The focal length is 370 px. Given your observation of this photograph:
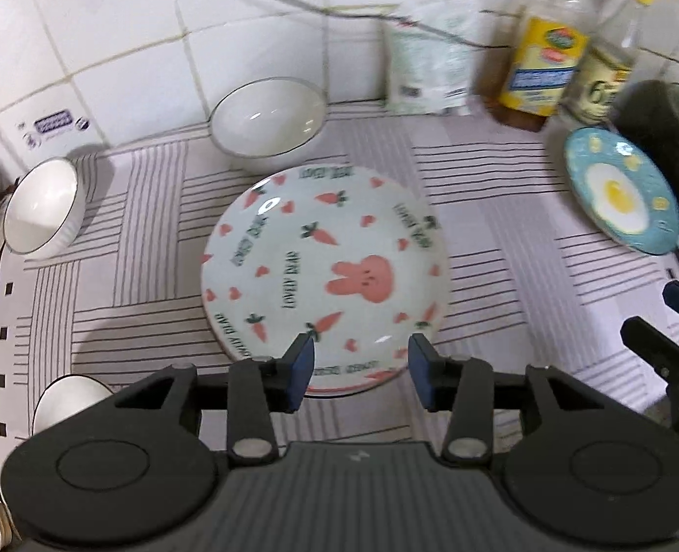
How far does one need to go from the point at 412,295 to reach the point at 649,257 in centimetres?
31.8

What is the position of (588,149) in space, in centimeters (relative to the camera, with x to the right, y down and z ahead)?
(32.3, -16.2, 37.6)

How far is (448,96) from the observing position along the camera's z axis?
361 millimetres

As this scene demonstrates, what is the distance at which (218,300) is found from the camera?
0.272 m

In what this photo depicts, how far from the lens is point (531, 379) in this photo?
3.28 inches

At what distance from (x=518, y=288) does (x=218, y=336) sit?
261mm

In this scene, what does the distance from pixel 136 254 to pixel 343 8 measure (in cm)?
32.5

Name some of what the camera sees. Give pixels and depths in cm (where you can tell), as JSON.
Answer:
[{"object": "carrot-and-rabbit plate", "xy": [326, 268], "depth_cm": 30.0}, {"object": "dark pot", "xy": [677, 150]}, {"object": "large white bowl", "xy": [268, 123], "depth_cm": 36.3}]

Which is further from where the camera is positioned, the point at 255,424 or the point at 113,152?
the point at 113,152

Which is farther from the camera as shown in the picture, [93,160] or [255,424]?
[93,160]

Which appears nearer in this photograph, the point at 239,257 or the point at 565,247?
the point at 239,257

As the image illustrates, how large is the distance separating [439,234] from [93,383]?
297 millimetres

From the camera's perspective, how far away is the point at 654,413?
0.248 m

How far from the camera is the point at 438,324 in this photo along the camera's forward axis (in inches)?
10.30

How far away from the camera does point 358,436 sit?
26.2 cm

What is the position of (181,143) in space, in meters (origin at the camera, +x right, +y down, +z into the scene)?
(-0.186, -0.152, 0.381)

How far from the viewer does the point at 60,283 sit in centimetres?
31.0

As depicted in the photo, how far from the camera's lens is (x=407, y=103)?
0.376 meters
